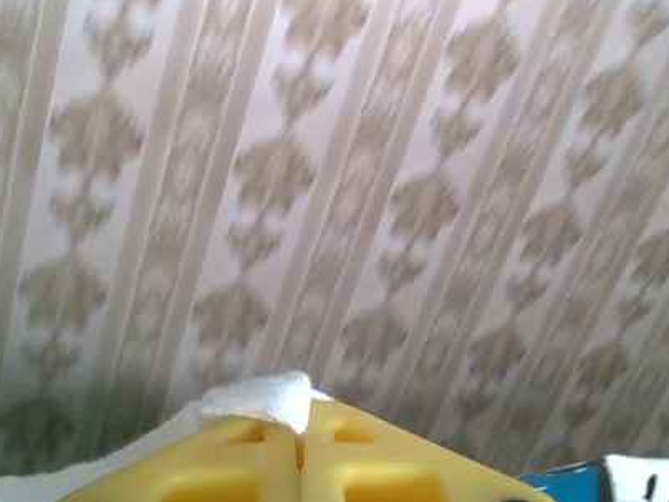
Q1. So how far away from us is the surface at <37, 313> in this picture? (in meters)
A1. That's 0.510 m.

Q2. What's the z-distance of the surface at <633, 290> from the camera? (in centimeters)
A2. About 69.7 cm.

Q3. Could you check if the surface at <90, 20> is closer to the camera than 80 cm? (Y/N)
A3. Y

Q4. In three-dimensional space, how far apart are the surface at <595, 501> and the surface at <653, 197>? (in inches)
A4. It's about 17.2 in.

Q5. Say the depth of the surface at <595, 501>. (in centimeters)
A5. Somewhere near 29.2 cm.

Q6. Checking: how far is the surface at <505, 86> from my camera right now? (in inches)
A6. It's roughly 21.5 in from the lens.

